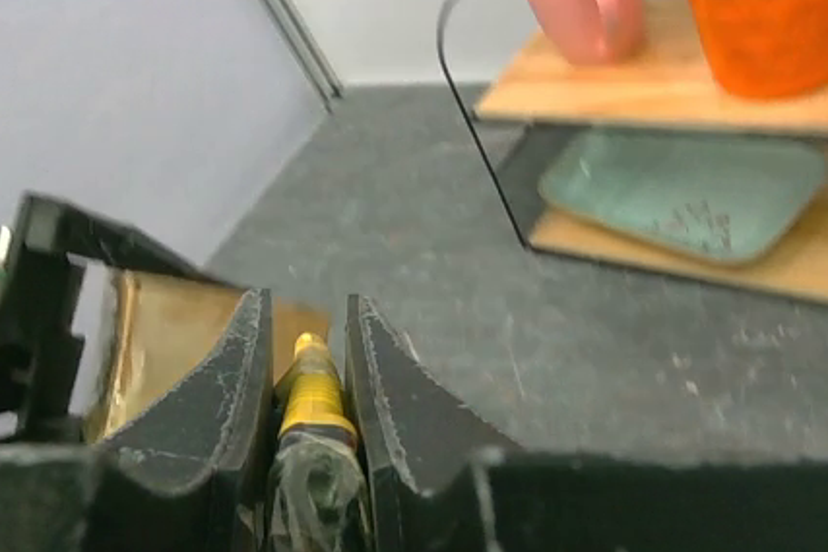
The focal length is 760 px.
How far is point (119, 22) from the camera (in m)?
0.937
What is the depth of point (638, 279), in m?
0.623
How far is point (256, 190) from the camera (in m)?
1.039
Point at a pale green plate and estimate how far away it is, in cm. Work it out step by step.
Location: (708, 198)
Opposite edges: (539, 189), (806, 204)
Size in pixels = √((806 − 539)² + (204 − 189)²) = 267 px
Physical size ≈ 21.4 cm
Distance from the camera = focal length × physical size / size in pixels = 760 × 21.4 / 267 = 60.9 cm
